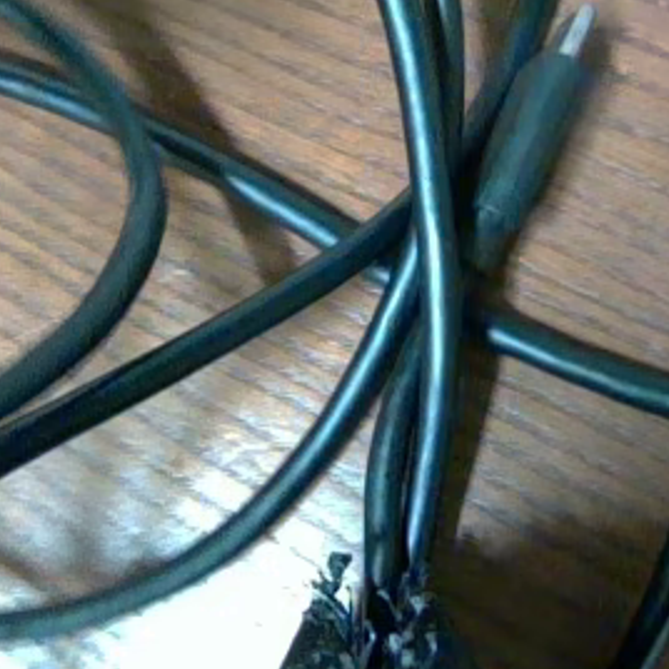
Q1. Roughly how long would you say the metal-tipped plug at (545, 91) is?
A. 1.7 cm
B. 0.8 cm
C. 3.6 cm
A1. C

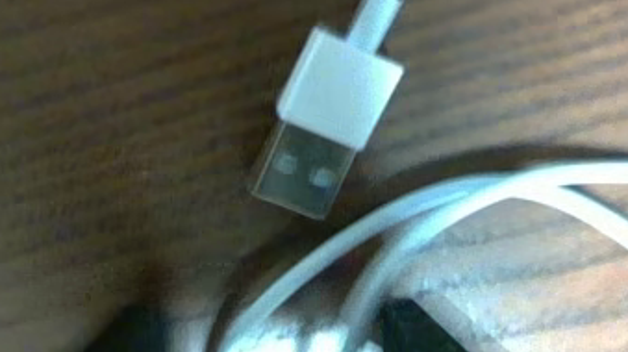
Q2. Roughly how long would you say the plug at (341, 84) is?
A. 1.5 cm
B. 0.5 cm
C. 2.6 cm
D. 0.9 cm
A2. C

